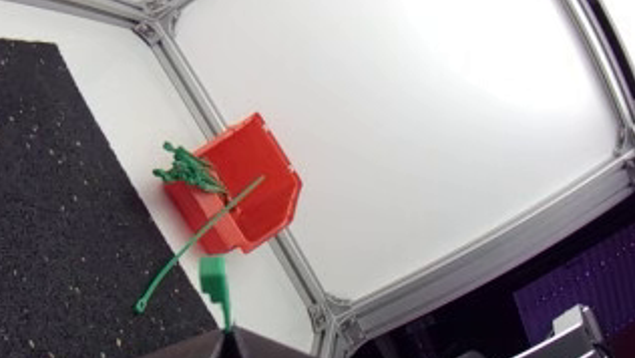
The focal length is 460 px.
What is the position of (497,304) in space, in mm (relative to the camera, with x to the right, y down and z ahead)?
(972, 630, 2218)

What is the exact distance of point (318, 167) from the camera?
2.836ft

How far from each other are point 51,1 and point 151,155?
26.9 centimetres

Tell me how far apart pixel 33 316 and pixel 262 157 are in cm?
50.6

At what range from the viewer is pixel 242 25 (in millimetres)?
832

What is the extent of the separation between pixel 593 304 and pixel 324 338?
253.3 centimetres

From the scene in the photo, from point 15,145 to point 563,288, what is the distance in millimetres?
2931

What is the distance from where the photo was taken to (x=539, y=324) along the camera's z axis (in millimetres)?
2565

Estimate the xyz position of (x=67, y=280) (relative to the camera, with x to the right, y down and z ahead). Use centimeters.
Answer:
(-19.9, 8.1, 31.9)

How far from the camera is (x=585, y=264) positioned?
2480 mm

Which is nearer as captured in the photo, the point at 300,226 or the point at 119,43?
the point at 119,43

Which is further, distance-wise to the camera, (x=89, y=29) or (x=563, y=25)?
(x=563, y=25)

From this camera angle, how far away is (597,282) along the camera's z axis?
8.155 ft

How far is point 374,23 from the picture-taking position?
80.9 centimetres

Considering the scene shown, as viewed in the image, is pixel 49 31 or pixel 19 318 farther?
pixel 49 31

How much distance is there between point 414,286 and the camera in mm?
845

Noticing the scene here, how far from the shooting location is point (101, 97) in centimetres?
54.6
